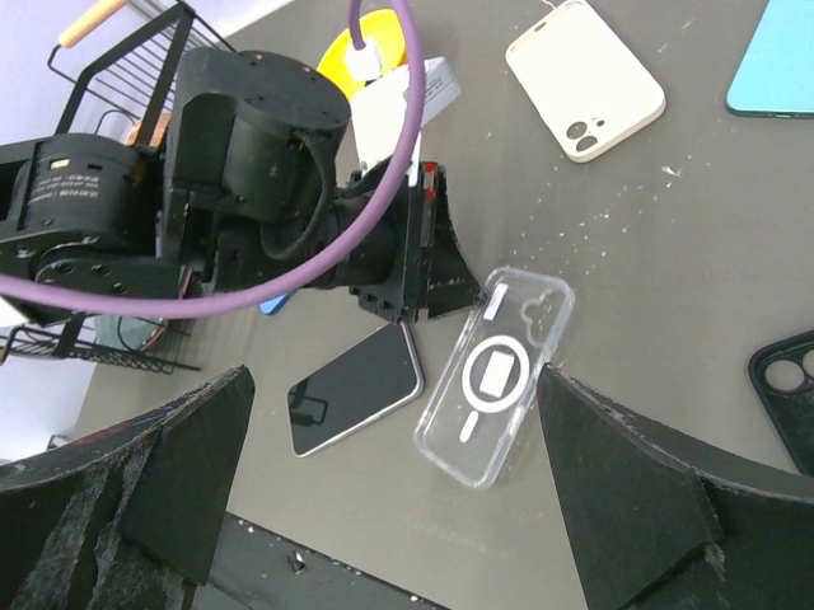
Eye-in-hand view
Straight-line range from the fingertips to the phone case seen at (481,399): 22.9 centimeters.
Along the tool axis, the teal phone sits beyond the tool tip by 22.6 centimeters.
With respect to the fingers, the teal phone is located on the right.
